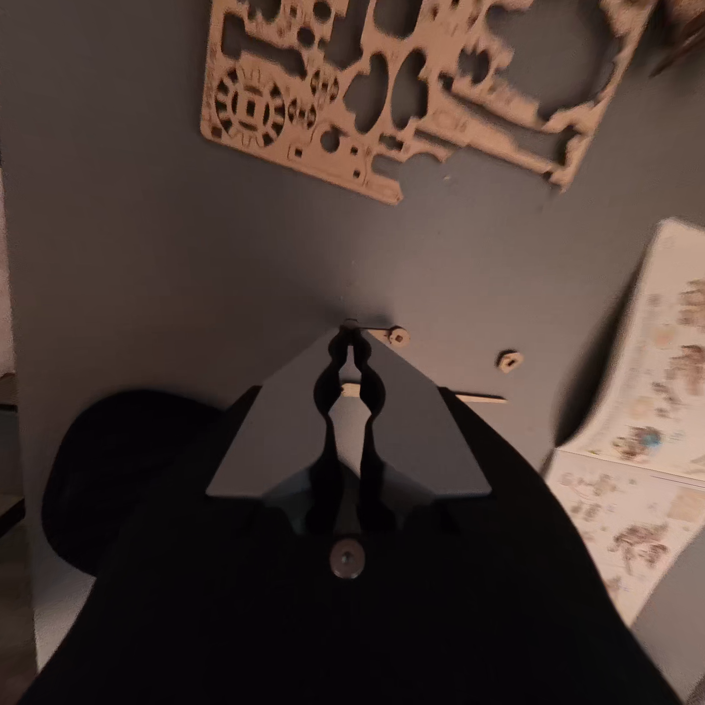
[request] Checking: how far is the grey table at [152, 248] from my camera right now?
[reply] 152 mm
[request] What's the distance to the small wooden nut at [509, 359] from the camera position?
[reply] 180 mm
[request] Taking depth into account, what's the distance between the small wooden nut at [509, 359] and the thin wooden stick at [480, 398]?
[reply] 29 mm
